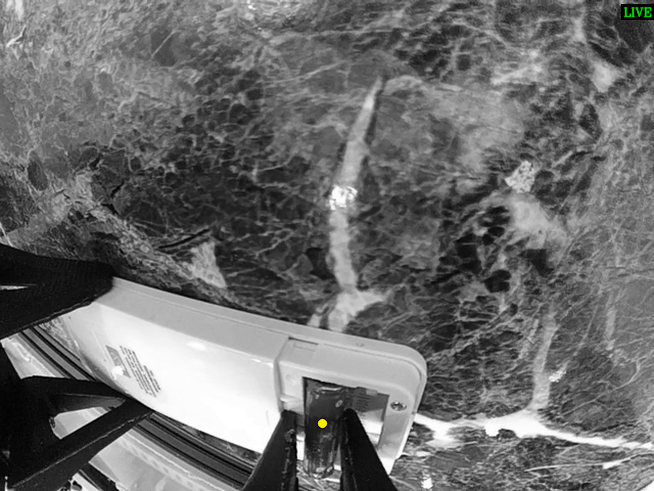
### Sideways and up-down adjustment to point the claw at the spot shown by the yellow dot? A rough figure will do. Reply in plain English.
Shift it 0 centimetres to the right and 1 centimetre up.

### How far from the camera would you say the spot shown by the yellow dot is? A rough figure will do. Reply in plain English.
That's 8 centimetres.

